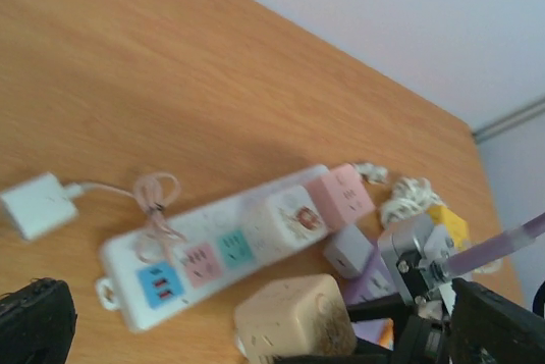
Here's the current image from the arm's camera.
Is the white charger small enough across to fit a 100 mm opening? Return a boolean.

true

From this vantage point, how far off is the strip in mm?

Approximately 388 mm.

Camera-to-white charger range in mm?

Approximately 309 mm.

